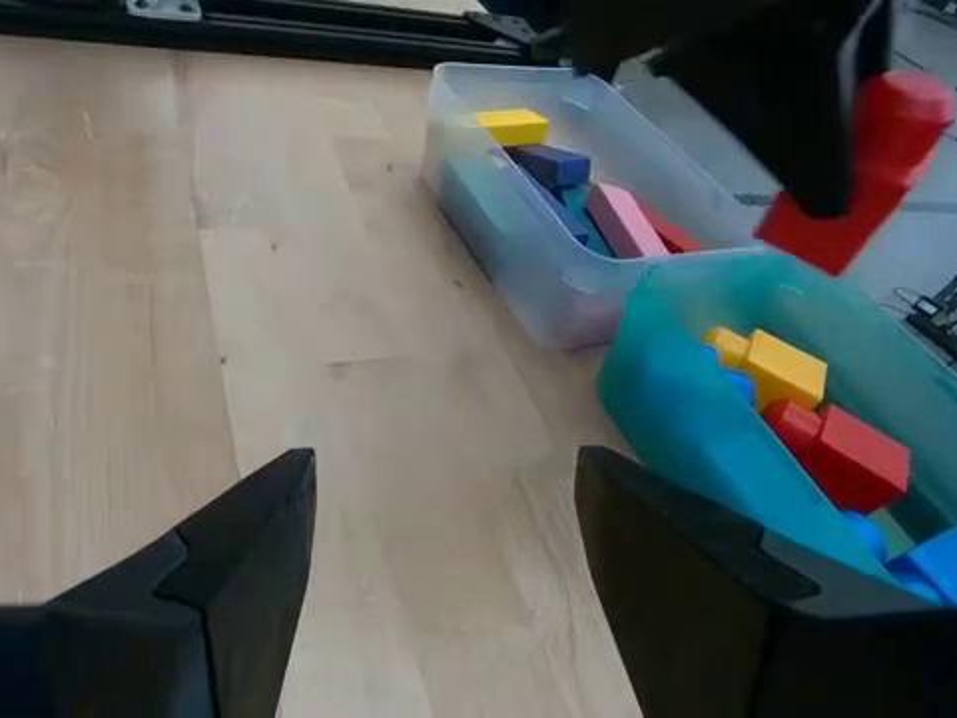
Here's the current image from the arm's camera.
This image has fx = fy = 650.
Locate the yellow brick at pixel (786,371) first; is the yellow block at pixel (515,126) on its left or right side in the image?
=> left
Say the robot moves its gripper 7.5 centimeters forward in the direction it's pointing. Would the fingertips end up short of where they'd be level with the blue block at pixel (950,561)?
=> yes
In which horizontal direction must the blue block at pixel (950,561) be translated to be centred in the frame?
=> left
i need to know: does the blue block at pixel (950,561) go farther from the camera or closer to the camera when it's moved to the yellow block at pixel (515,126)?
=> farther
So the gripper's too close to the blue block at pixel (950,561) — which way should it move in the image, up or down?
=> up
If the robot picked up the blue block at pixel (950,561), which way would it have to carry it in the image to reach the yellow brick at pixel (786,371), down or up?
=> up
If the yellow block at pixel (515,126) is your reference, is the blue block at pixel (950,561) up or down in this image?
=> down
